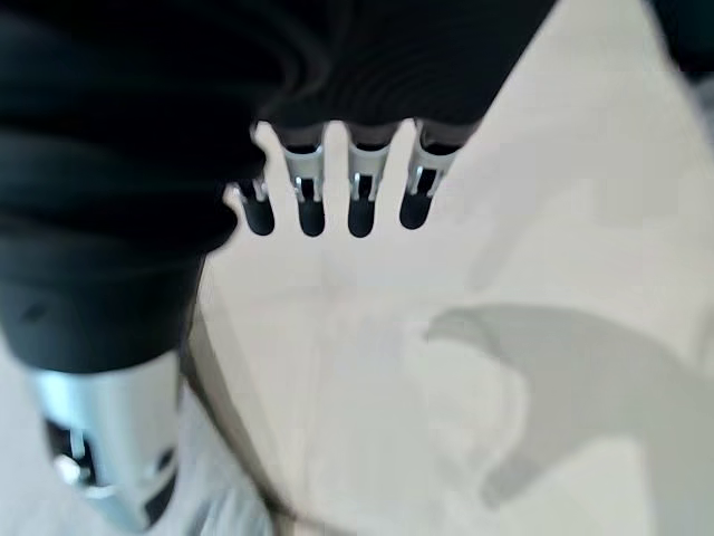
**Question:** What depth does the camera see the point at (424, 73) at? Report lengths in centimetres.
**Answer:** Approximately 6.6 cm

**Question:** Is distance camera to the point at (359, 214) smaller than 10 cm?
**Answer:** No

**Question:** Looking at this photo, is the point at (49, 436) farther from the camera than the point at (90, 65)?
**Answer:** Yes

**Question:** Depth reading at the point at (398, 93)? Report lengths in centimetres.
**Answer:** Approximately 7.0 cm

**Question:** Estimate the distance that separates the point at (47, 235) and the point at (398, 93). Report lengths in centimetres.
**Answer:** Approximately 6.4 cm

